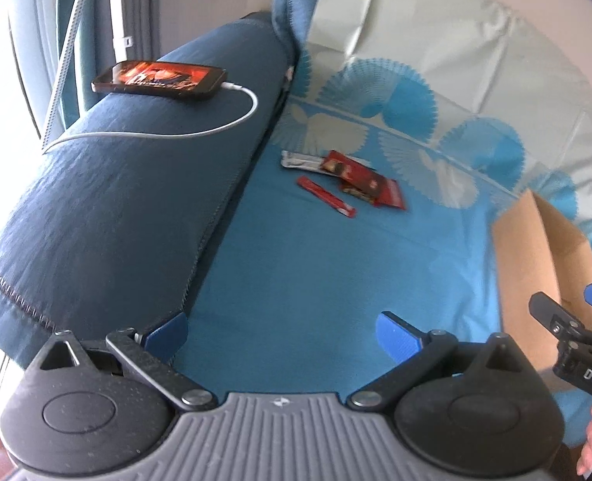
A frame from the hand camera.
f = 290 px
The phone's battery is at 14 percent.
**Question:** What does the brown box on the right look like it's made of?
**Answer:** Cardboard

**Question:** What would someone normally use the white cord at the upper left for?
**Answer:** Charging a device

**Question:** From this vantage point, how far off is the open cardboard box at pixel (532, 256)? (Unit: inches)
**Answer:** 15.2 inches.

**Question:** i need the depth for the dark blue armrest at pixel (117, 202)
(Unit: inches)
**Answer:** 7.9 inches.

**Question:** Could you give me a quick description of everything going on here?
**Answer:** A gripper with two dark jaws and blue tips reaches over a blue cloth with a patterned white and blue section. Some small red and silver wrapped items lie on the cloth, with an open cardboard box to the right. On the left, a phone with a lit screen rests on a dark blue padded armrest, plugged into a white cable.

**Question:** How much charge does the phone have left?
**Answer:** 14 percent

